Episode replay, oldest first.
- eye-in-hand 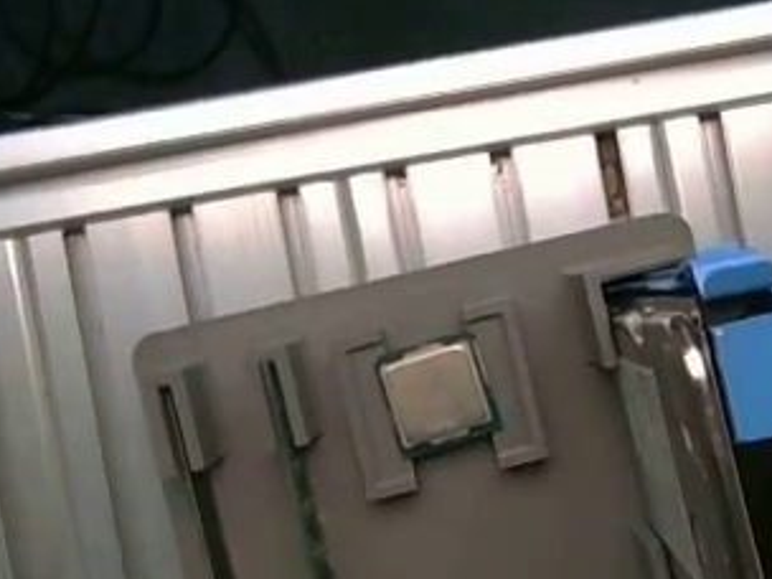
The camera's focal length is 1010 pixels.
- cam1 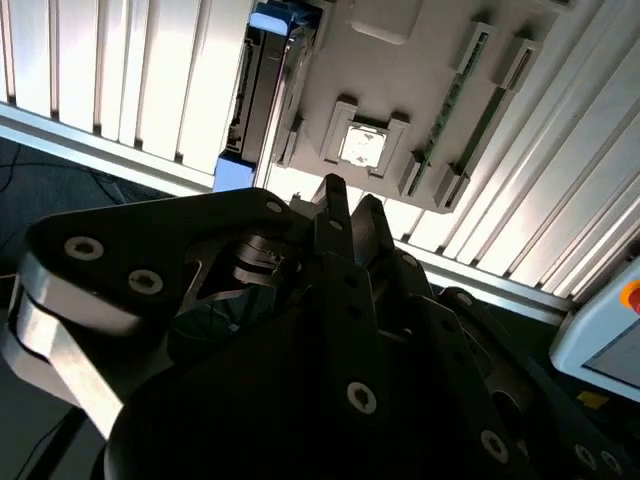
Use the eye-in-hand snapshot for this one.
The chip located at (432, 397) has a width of 3 cm.
